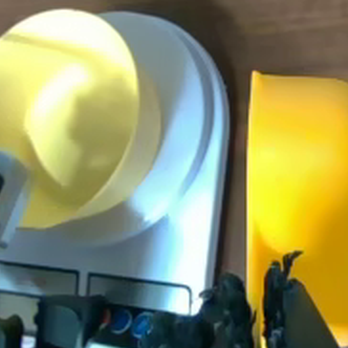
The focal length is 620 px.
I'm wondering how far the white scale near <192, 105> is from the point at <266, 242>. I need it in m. 0.243m
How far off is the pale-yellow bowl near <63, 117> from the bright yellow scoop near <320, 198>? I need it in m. 0.289m
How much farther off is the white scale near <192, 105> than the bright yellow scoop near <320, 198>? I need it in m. 0.237m
